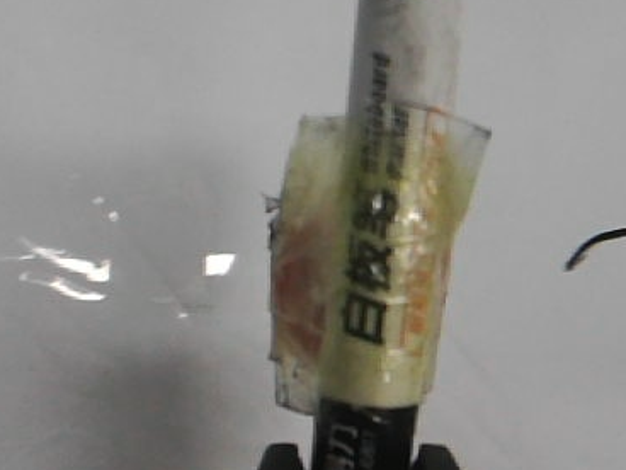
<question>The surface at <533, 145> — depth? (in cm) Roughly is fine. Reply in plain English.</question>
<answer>That's 22 cm.</answer>
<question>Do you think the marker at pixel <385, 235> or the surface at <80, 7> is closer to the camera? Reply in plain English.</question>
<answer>It's the marker at pixel <385, 235>.</answer>
